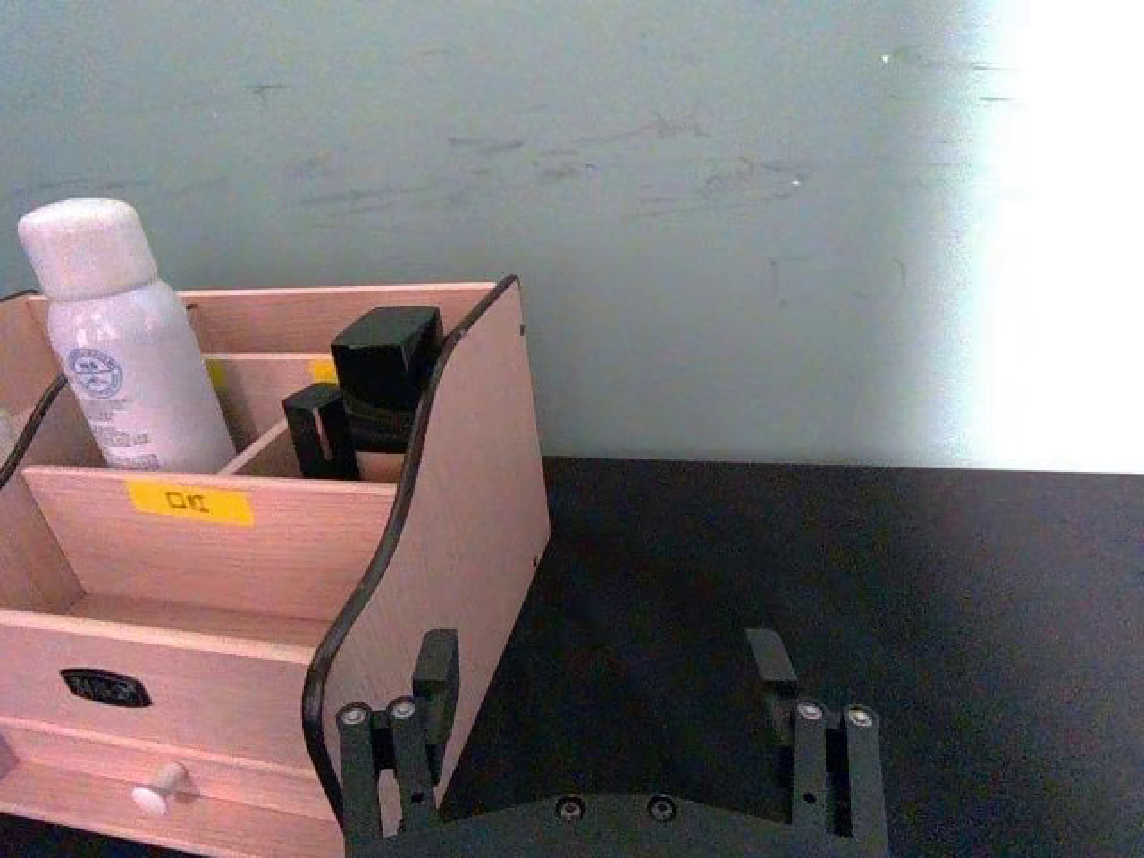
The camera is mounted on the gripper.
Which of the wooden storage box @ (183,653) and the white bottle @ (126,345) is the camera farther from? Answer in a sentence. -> Between the wooden storage box @ (183,653) and the white bottle @ (126,345), the object deeper in the scene is the white bottle.
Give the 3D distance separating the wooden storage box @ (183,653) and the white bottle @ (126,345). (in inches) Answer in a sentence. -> The segment joining the wooden storage box @ (183,653) and the white bottle @ (126,345) has a length of 4.4 inches.
